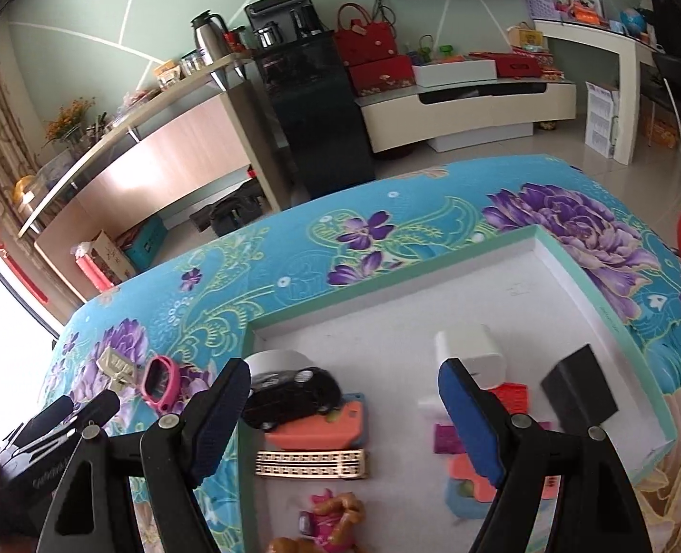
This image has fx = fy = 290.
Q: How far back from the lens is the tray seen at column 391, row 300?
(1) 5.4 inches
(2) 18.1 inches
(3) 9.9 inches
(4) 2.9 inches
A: (3) 9.9 inches
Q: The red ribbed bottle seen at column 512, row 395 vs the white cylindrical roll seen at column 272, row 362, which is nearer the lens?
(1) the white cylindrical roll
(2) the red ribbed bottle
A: (2) the red ribbed bottle
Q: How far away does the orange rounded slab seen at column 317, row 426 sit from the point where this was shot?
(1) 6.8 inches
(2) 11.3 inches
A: (1) 6.8 inches
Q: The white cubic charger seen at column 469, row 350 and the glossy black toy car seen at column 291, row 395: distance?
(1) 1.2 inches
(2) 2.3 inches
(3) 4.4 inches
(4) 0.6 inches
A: (3) 4.4 inches
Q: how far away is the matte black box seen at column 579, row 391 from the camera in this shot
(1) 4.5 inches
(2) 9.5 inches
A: (1) 4.5 inches
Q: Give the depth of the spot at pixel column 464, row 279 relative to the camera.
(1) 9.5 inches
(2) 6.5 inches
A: (1) 9.5 inches
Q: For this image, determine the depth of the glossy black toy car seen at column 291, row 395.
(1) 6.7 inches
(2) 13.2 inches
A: (1) 6.7 inches
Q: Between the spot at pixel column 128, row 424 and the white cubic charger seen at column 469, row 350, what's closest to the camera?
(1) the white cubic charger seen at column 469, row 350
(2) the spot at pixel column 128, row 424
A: (1) the white cubic charger seen at column 469, row 350
